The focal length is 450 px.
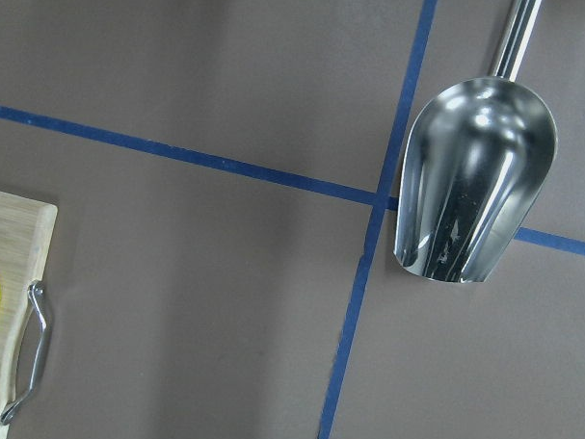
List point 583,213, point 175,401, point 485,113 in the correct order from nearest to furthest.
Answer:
point 485,113, point 583,213, point 175,401

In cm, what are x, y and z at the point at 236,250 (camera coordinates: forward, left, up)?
(35.0, 4.4, -2.5)

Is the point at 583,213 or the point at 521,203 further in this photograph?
the point at 583,213

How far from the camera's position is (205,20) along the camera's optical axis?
0.348 meters

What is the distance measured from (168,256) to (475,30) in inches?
11.51

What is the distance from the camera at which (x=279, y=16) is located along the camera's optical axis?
343mm

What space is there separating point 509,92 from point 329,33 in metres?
0.139

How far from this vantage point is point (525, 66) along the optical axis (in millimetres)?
327

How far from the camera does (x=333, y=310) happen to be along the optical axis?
13.59 inches

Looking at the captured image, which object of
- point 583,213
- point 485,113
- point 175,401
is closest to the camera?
point 485,113

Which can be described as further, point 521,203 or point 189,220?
point 189,220

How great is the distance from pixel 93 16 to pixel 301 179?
21.0cm

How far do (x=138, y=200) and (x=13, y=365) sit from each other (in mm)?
165

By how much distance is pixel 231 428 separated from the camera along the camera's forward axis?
0.354 metres

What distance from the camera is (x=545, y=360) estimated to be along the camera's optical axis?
0.333 meters

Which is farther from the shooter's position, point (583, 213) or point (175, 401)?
point (175, 401)

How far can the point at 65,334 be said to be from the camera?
0.362 meters

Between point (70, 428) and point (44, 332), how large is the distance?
0.082 metres

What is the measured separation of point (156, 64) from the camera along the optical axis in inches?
13.84

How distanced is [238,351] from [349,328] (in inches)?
3.51

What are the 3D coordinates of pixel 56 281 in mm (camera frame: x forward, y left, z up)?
(362, 190, -50)

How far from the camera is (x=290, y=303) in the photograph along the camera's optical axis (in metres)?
0.348

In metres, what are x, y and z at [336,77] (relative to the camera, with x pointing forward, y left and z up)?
(0.341, -0.034, 0.109)
